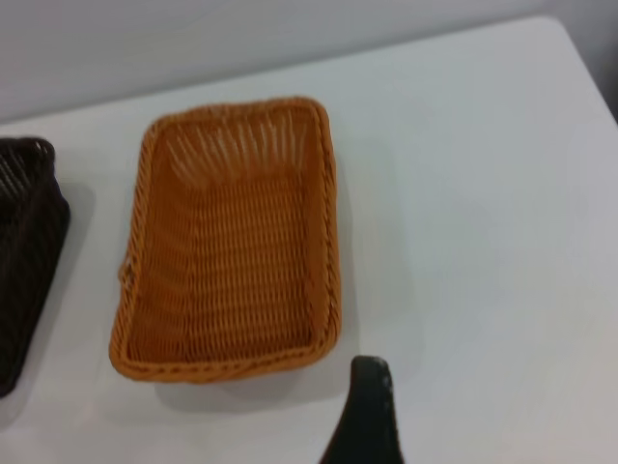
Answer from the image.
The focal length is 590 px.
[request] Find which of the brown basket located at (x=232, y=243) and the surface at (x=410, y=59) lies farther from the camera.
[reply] the surface at (x=410, y=59)
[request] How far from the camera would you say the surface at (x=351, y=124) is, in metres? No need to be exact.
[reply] 0.69 metres
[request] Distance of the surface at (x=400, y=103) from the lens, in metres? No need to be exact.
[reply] 0.69 metres
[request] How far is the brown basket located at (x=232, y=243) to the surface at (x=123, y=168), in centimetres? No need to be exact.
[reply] 19 centimetres
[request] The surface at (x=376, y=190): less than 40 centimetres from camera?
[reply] nope
